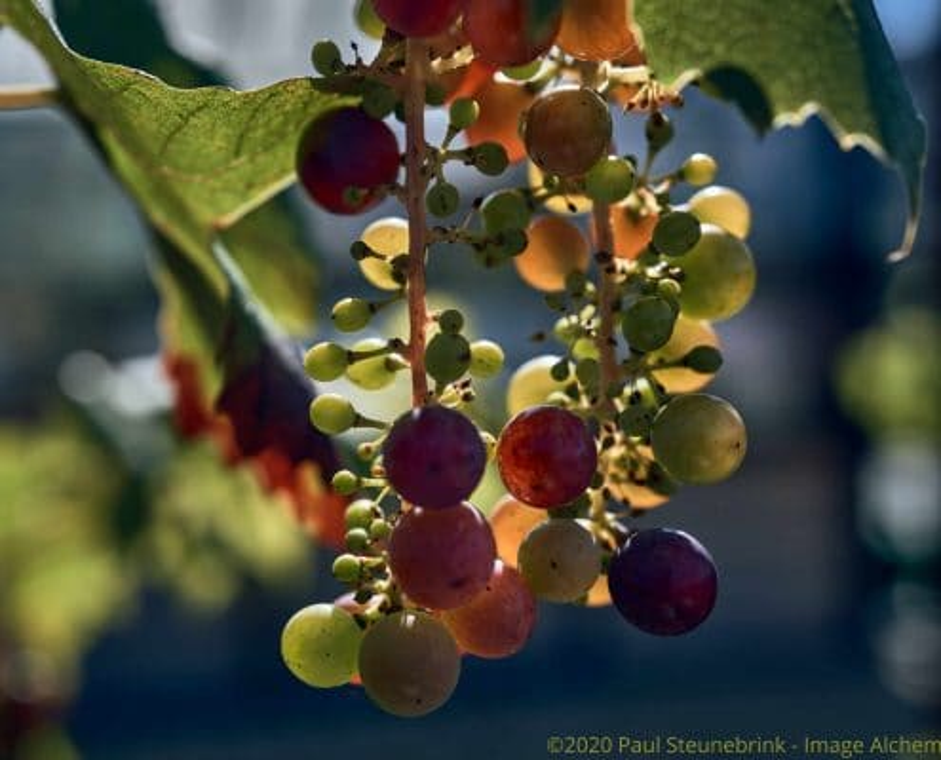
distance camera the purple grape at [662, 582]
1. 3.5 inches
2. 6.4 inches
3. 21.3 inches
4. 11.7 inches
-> 4
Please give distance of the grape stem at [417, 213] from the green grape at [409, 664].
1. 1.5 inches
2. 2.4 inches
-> 2
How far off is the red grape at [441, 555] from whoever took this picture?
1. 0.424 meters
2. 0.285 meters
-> 2
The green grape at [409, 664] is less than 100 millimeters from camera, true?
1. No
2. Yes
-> 1
